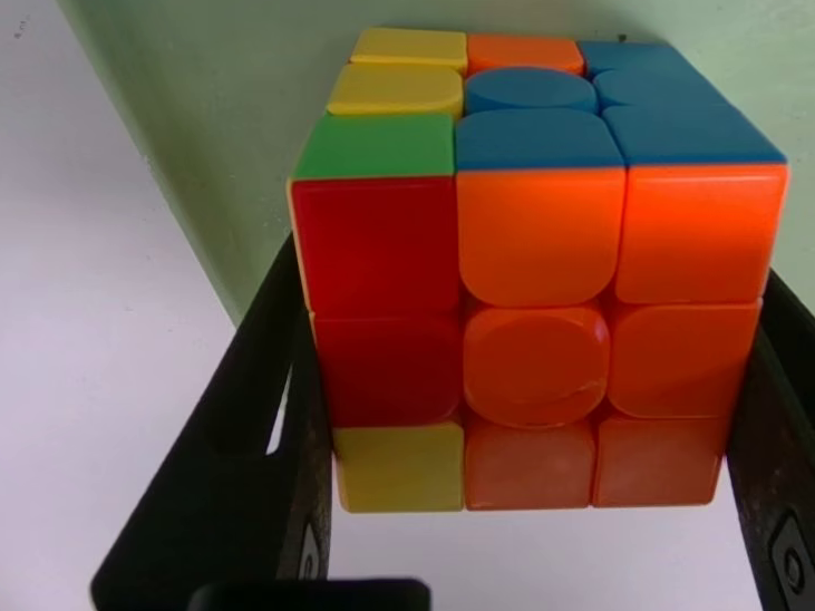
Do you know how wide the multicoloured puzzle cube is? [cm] 6.1
